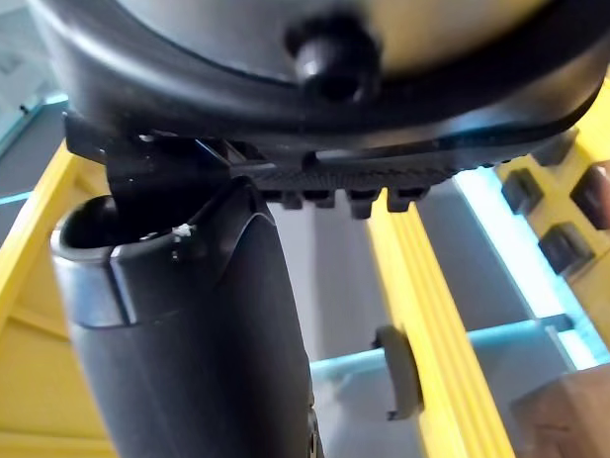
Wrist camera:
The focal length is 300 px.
What's the spatial distance between the surface at [96, 151] and the surface at [159, 179]? Reply in plain English.
A string stretched from the surface at [96, 151] to the surface at [159, 179] would measure 0.7 inches.
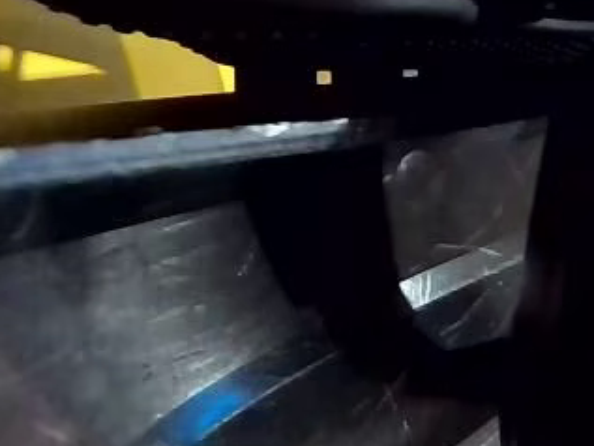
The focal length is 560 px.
What's the spatial distance between the surface at [17, 386] and the surface at [150, 171]? Reply in plain English.
A string stretched from the surface at [17, 386] to the surface at [150, 171] would measure 1.2 inches.
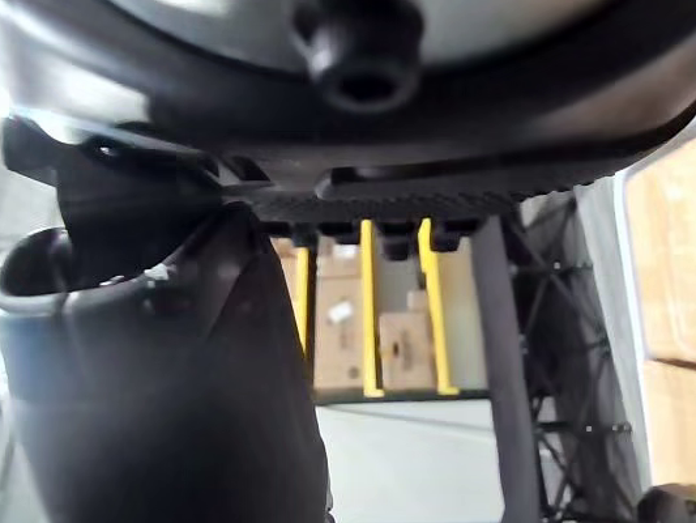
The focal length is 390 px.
What's the spatial distance between the surface at [79, 186] and the surface at [42, 279]? Reply in plain English.
A string stretched from the surface at [79, 186] to the surface at [42, 279] would measure 0.7 inches.
